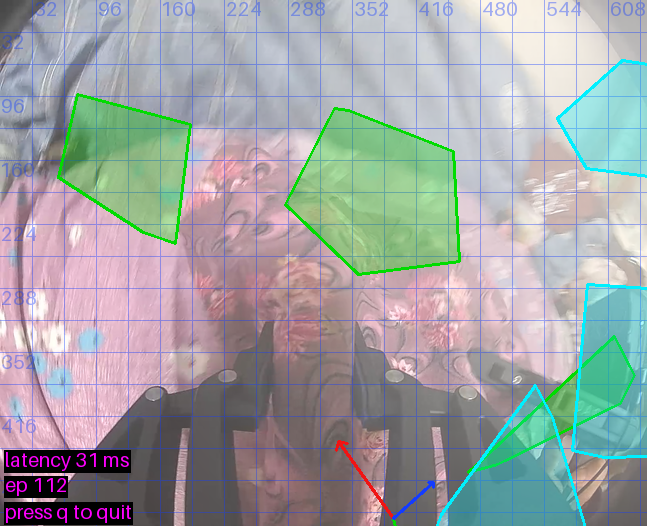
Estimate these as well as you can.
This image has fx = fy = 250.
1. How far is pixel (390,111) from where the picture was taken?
Roughly 293 mm
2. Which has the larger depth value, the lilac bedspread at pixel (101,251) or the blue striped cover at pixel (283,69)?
The blue striped cover
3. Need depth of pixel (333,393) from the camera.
Roughly 82 mm
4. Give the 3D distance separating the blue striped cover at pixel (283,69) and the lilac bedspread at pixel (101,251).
Roughly 288 mm
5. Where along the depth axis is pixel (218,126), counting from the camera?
Roughly 267 mm
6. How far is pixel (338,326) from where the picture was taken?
Roughly 93 mm
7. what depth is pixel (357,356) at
Roughly 91 mm
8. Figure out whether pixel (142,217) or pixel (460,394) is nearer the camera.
Pixel (460,394)
